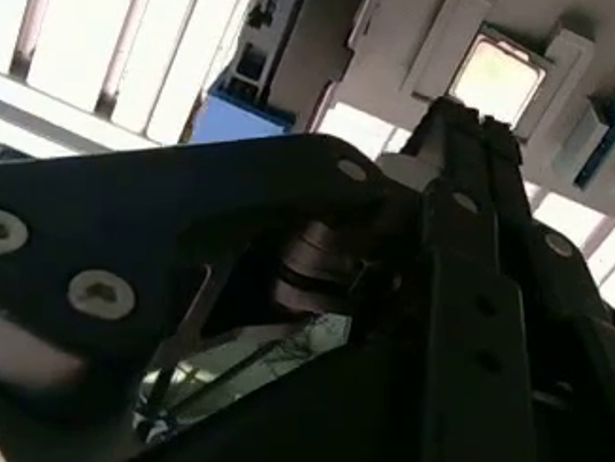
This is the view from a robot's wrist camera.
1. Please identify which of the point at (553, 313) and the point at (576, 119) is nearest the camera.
point at (553, 313)
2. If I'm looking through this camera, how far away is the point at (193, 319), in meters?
0.099
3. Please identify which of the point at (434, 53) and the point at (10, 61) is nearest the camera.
point at (434, 53)
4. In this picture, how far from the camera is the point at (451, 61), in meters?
0.304
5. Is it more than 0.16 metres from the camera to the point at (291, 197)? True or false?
False
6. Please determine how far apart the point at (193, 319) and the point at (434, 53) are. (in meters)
0.232
